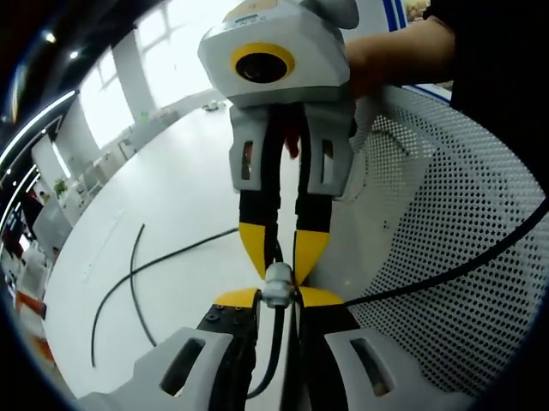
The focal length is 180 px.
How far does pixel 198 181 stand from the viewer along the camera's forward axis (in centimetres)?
45.8

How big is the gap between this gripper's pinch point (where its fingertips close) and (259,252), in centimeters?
3.2

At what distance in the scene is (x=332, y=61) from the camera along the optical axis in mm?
59

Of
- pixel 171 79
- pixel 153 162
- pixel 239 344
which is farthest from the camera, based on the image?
pixel 171 79

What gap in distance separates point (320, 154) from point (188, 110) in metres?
2.558

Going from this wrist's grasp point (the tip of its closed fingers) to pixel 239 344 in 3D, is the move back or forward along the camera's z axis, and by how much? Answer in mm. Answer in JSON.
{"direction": "back", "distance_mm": 61}

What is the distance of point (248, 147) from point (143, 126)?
157.9 cm

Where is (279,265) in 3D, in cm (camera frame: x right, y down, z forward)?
(0.1, 4.0, 11.9)

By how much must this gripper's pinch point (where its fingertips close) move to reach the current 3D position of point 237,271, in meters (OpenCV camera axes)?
(-0.063, 0.037, 0.136)

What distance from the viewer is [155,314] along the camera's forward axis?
0.677 feet

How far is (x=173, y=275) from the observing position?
0.259m

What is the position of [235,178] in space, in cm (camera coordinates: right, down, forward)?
(-2.8, -1.9, 12.0)

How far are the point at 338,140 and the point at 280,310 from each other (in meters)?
0.112

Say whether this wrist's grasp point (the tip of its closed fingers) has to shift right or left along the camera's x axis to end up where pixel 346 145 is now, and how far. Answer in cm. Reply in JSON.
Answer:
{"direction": "right", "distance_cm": 3.6}

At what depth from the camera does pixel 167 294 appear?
23.3 centimetres

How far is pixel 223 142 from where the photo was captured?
2.054ft

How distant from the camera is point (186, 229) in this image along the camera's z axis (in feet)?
1.090

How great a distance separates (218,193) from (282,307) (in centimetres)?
33.8

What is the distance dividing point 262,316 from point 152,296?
0.201m

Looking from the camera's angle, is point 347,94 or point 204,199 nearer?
point 347,94

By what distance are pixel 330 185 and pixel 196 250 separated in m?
0.273

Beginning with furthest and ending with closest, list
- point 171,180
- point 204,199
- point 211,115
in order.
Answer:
point 211,115 → point 171,180 → point 204,199

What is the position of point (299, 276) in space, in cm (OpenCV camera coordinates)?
(1.5, 4.7, 11.7)

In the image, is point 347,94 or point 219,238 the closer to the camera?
point 347,94

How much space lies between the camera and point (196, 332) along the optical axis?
0.054 meters

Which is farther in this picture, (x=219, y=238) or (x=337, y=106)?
(x=219, y=238)

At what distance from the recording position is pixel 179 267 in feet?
0.884
